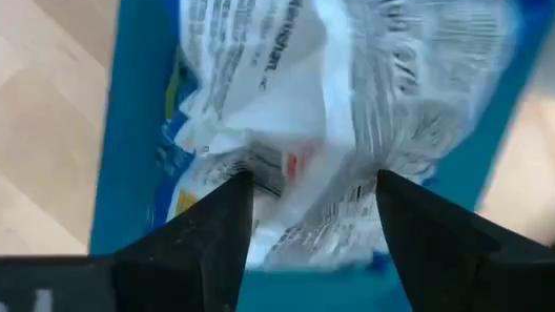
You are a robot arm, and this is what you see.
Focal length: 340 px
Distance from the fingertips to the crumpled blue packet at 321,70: 1.5 inches.
